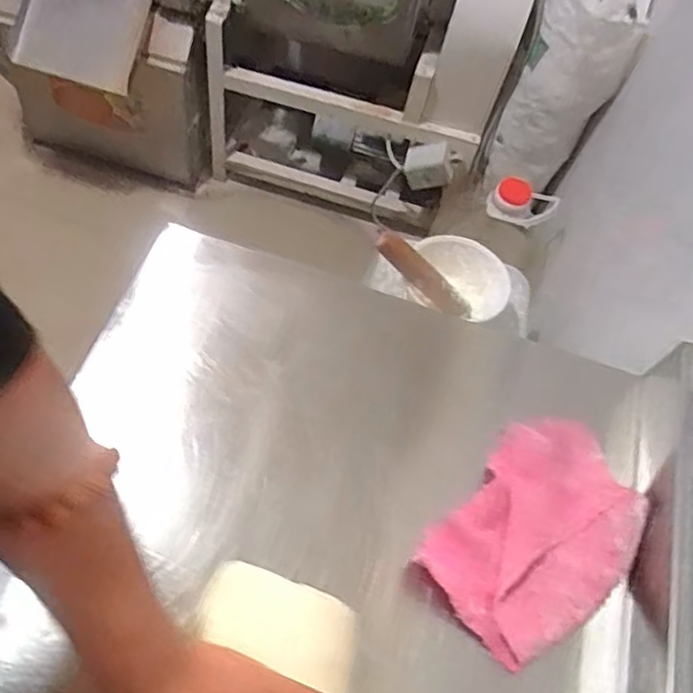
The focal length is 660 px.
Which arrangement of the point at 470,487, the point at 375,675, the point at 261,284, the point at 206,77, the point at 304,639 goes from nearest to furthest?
the point at 304,639 → the point at 375,675 → the point at 470,487 → the point at 261,284 → the point at 206,77

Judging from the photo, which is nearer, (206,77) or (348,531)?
(348,531)

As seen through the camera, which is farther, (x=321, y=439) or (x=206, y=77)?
(x=206, y=77)

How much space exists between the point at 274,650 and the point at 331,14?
1.345 metres

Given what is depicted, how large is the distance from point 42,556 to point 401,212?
162.1cm

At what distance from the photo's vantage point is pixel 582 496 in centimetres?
69.4

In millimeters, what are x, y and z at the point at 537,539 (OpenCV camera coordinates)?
(183, 188, 671)

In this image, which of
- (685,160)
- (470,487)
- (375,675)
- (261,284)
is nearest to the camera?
(375,675)

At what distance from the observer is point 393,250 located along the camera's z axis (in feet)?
3.438

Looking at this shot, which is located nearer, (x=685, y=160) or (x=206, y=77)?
(x=685, y=160)

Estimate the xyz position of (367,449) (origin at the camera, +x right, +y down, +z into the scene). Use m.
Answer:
(0.020, 0.106, 0.697)

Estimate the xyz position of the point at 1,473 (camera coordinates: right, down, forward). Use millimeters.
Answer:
(-188, 70, 345)

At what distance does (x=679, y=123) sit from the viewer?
4.639ft

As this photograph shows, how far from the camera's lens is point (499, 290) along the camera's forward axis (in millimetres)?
1155

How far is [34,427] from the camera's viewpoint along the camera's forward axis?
35.6 cm

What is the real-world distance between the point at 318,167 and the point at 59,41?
774 mm

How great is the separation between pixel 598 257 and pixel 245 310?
105.7cm

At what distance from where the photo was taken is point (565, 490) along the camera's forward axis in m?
0.698

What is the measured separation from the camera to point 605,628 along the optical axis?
25.27 inches

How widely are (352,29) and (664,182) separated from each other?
2.422 feet

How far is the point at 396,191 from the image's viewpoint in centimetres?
183.9

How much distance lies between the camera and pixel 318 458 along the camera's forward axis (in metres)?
0.685
